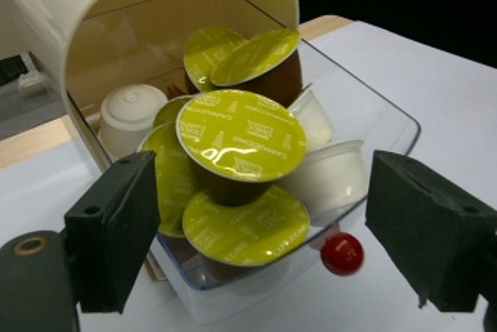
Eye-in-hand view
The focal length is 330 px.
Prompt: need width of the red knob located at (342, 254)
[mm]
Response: My estimate is 16 millimetres.

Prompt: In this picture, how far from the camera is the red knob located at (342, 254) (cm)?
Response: Depth: 13.0 centimetres.

